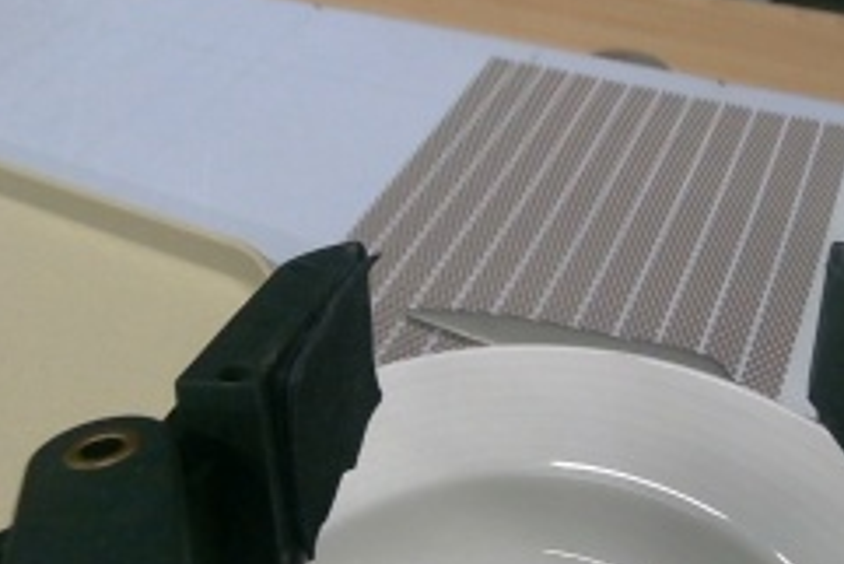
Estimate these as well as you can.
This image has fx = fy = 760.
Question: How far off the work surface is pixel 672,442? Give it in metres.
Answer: 0.030

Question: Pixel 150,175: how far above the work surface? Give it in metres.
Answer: 0.000

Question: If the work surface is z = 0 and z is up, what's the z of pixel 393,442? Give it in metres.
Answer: 0.026

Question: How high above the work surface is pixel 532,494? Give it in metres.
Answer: 0.019

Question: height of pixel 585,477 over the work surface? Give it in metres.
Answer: 0.023

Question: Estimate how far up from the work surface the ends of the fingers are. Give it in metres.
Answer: 0.092

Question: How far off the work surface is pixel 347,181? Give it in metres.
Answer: 0.000

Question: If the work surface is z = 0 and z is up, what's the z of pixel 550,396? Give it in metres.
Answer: 0.032

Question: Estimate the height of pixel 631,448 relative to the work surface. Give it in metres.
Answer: 0.028

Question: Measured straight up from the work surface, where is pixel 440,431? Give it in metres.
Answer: 0.026

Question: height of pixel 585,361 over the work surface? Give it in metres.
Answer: 0.034

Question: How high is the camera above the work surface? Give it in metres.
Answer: 0.177

